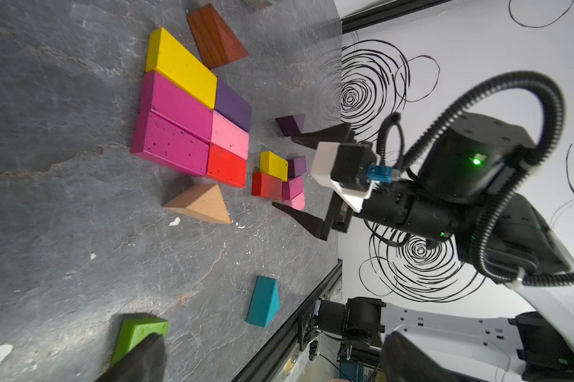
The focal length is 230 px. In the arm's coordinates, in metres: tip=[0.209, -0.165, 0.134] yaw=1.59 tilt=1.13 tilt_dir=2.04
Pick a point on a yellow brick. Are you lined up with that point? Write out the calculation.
Yellow brick: pixel (181, 66)
Spot straight below the gripper: (102, 287)
Offset right in the image ≈ 0.055 m
Offset up in the image ≈ 0.153 m
Image right, in the arm's axes = (cos(yaw), sin(yaw)) = (cos(1.59), sin(1.59)) = (-0.019, 1.000)
Image up, in the arm's axes = (-sin(yaw), cos(yaw)) = (-1.000, -0.019)
Move = offset right · image right + offset up · image up = 0.055 · (-0.019, 1.000) + 0.153 · (-1.000, -0.019) = (-0.154, 0.052) m
Target = tip + move = (0.209, -0.165) + (-0.154, 0.052) = (0.055, -0.113) m
Distance to move = √((-0.154)² + 0.052²) = 0.163 m
Lined up (within 0.02 m)? 0.163 ≥ 0.02, so no
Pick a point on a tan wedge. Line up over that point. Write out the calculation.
Tan wedge: pixel (203, 205)
Spot straight below the gripper: (102, 287)
Offset right in the image ≈ 0.062 m
Offset up in the image ≈ 0.049 m
Image right, in the arm's axes = (cos(yaw), sin(yaw)) = (cos(1.59), sin(1.59)) = (-0.019, 1.000)
Image up, in the arm's axes = (-sin(yaw), cos(yaw)) = (-1.000, -0.019)
Move = offset right · image right + offset up · image up = 0.062 · (-0.019, 1.000) + 0.049 · (-1.000, -0.019) = (-0.050, 0.061) m
Target = tip + move = (0.209, -0.165) + (-0.050, 0.061) = (0.159, -0.104) m
Distance to move = √((-0.050)² + 0.061²) = 0.079 m
Lined up to begin with (within 0.02 m)? 0.079 ≥ 0.02, so no
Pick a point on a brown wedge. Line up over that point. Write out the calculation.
Brown wedge: pixel (217, 36)
Spot straight below the gripper: (102, 287)
Offset right in the image ≈ 0.087 m
Offset up in the image ≈ 0.187 m
Image right, in the arm's axes = (cos(yaw), sin(yaw)) = (cos(1.59), sin(1.59)) = (-0.019, 1.000)
Image up, in the arm's axes = (-sin(yaw), cos(yaw)) = (-1.000, -0.019)
Move = offset right · image right + offset up · image up = 0.087 · (-0.019, 1.000) + 0.187 · (-1.000, -0.019) = (-0.189, 0.083) m
Target = tip + move = (0.209, -0.165) + (-0.189, 0.083) = (0.020, -0.082) m
Distance to move = √((-0.189)² + 0.083²) = 0.206 m
Lined up to begin with (within 0.02 m)? 0.206 ≥ 0.02, so no
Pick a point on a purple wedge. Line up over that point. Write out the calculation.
Purple wedge: pixel (289, 123)
Spot straight below the gripper: (102, 287)
Offset right in the image ≈ 0.259 m
Offset up in the image ≈ 0.160 m
Image right, in the arm's axes = (cos(yaw), sin(yaw)) = (cos(1.59), sin(1.59)) = (-0.019, 1.000)
Image up, in the arm's axes = (-sin(yaw), cos(yaw)) = (-1.000, -0.019)
Move = offset right · image right + offset up · image up = 0.259 · (-0.019, 1.000) + 0.160 · (-1.000, -0.019) = (-0.165, 0.256) m
Target = tip + move = (0.209, -0.165) + (-0.165, 0.256) = (0.044, 0.091) m
Distance to move = √((-0.165)² + 0.256²) = 0.305 m
Lined up to begin with (within 0.02 m)? 0.305 ≥ 0.02, so no
